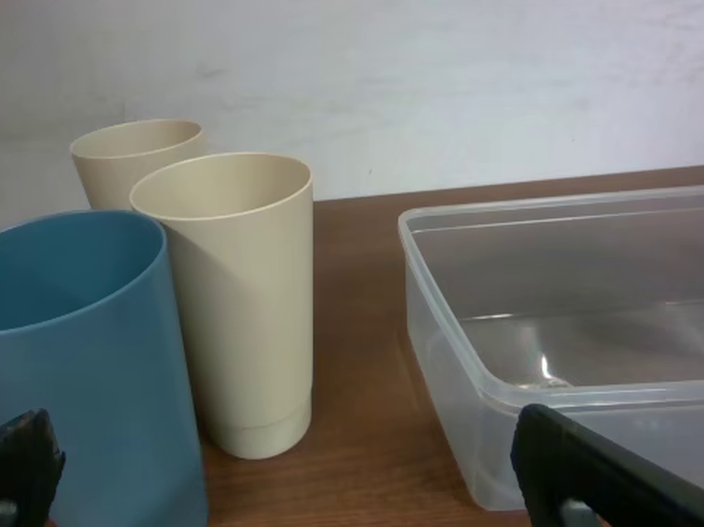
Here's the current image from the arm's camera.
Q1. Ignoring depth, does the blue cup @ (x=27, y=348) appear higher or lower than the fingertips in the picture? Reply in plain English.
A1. In the picture, the blue cup @ (x=27, y=348) appears higher than the fingertips.

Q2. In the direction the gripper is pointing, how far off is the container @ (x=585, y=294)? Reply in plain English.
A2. The approach-axis offset between the TCP and the container @ (x=585, y=294) is 261 millimeters.

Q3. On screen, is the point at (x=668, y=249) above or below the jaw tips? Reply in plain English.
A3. The point at (x=668, y=249) appears above the jaw tips in the frame.

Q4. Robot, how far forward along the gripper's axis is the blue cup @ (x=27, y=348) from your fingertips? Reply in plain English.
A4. Projected onto the approach axis, the distance from the fingertips to the blue cup @ (x=27, y=348) comes to 59 millimeters.

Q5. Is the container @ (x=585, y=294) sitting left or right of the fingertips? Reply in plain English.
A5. With the gripper as reference, the container @ (x=585, y=294) sits to the right.

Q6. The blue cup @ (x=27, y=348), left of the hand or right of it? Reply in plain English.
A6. For alignment with the blue cup @ (x=27, y=348), the direction of travel is left.

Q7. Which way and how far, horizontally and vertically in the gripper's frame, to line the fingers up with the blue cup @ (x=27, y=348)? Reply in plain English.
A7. Aligning the claw with the blue cup @ (x=27, y=348) in gripper coordinates takes 88 millimeters left and 23 millimeters down.

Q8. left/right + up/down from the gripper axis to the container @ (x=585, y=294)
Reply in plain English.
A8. Aligning the claw with the container @ (x=585, y=294) in gripper coordinates takes 236 millimeters right and 117 millimeters down.

